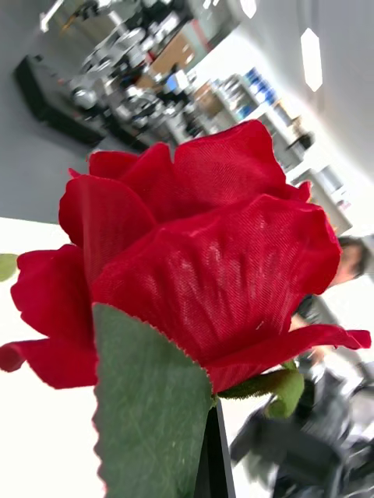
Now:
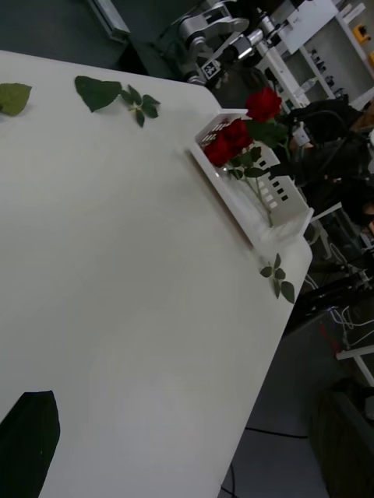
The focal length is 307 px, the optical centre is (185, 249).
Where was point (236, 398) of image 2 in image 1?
out of view
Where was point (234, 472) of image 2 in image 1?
out of view
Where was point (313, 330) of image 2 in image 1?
out of view
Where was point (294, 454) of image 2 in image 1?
out of view
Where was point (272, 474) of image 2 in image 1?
out of view
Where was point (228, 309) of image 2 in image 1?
out of view
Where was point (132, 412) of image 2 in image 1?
out of view
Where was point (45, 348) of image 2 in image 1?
out of view
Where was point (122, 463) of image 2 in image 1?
out of view
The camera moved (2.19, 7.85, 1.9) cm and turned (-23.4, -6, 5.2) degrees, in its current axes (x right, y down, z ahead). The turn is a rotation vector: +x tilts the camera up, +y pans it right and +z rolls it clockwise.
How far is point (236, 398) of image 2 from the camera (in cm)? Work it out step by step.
Match in image 1: out of view, so can't triangulate
Estimated depth ~ 51.1 cm
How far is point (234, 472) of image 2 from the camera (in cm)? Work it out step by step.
Match in image 1: out of view, so can't triangulate
Estimated depth ~ 143.6 cm
